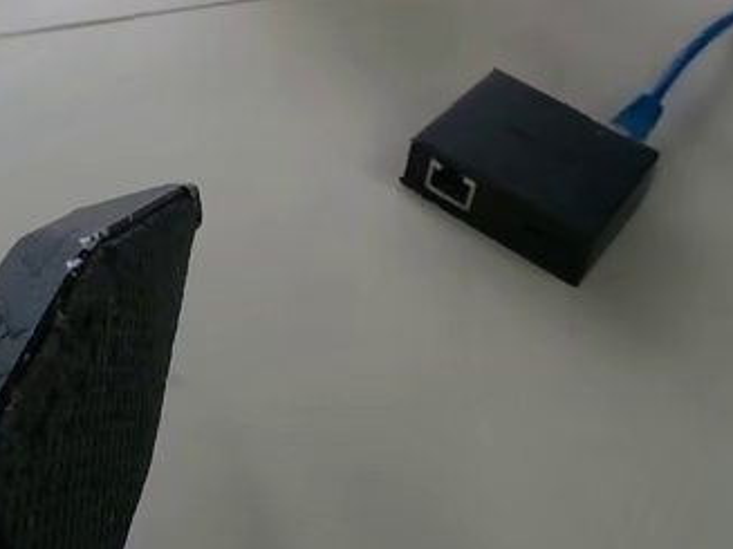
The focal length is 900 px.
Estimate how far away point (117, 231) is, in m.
0.079
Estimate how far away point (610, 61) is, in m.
0.304
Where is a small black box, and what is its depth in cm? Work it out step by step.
Pixel: (514, 162)
Opposite edges: (442, 117), (622, 222)
Size in the image = sqrt((622 - 442)^2 + (222 - 117)^2) = 208 px
True size ≈ 5.4 cm
Depth = focal length * true size / size in the image = 900 * 5.4 / 208 = 23.4 cm
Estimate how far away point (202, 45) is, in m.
0.277
